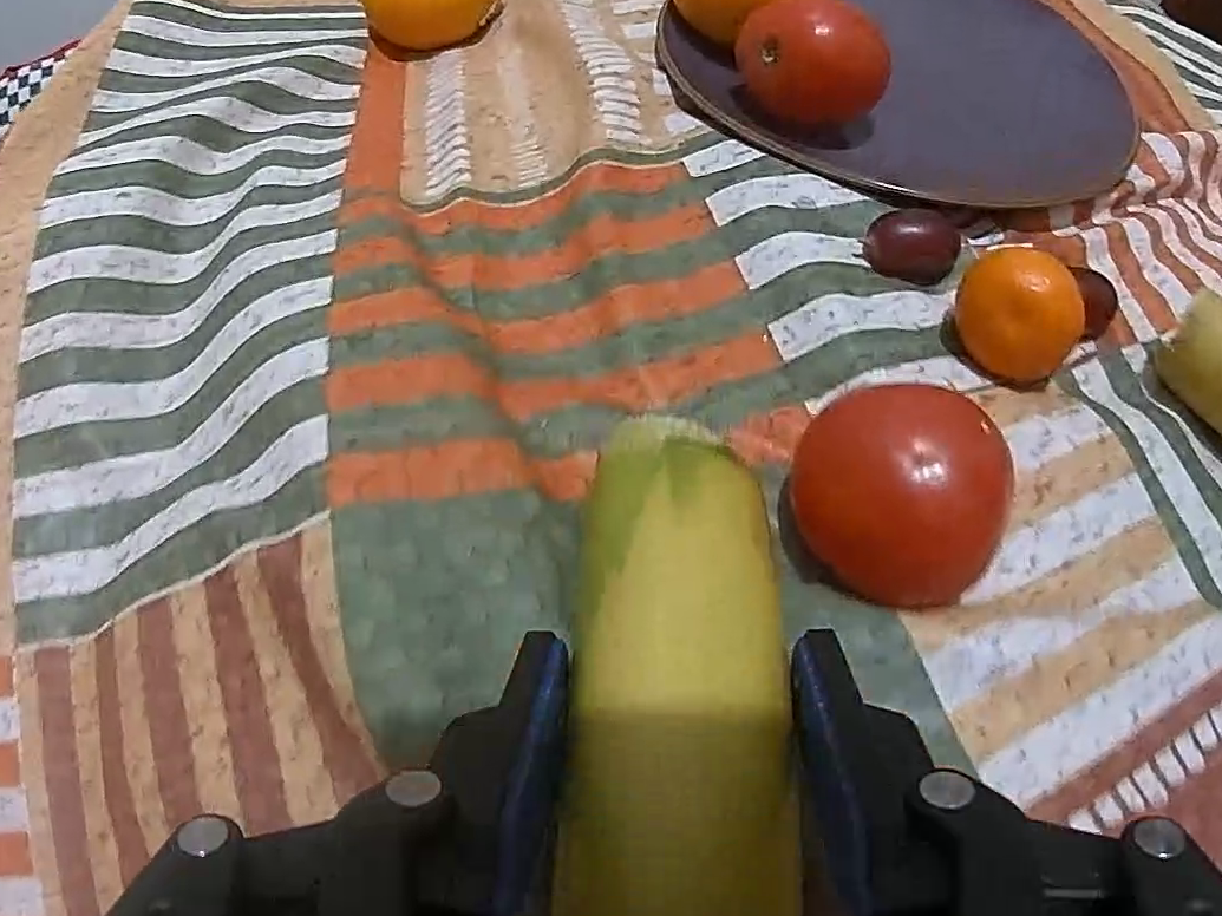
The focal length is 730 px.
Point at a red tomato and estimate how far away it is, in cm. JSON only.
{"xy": [903, 470], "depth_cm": 12.7}
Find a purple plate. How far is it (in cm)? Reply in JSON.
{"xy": [1001, 108], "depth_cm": 24.6}
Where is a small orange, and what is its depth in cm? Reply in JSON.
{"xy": [1021, 300], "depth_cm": 16.3}
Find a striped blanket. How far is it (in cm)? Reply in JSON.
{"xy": [234, 401], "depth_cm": 16.3}
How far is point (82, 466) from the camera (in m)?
0.155
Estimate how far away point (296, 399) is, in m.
0.154
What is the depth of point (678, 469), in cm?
11.3
